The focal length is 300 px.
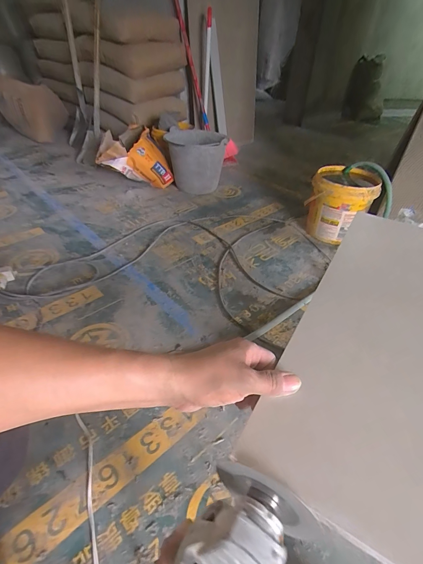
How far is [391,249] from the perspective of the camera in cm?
47.4

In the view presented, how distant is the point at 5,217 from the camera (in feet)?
4.08

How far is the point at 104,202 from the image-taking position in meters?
1.37

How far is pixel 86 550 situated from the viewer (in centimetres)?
46.2

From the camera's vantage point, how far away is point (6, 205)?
1.33 metres

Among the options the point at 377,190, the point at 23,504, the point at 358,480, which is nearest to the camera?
the point at 358,480

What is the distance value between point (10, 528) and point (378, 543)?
0.56 meters

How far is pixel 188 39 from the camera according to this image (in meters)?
1.83

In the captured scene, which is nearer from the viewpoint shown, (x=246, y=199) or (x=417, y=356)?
(x=417, y=356)

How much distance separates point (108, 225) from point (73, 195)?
0.34 m

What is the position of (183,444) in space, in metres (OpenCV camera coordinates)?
(-0.057, 0.325, 0.591)

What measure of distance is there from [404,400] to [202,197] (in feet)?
4.41

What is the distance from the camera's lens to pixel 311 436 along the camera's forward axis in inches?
10.50

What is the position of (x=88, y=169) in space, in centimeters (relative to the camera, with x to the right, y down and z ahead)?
(-68.6, -63.0, 165.1)

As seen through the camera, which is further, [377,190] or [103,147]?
[103,147]

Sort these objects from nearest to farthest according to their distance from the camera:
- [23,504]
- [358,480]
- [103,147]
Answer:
[358,480] → [23,504] → [103,147]

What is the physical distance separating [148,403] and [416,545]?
0.23 meters

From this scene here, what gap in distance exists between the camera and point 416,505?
23.4cm

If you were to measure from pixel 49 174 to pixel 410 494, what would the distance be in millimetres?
1860

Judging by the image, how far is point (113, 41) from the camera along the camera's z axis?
151.7cm

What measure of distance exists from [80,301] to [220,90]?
1.90 m

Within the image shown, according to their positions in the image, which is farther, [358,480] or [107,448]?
[107,448]

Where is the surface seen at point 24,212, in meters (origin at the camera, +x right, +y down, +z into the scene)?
(-0.837, -0.312, 1.319)
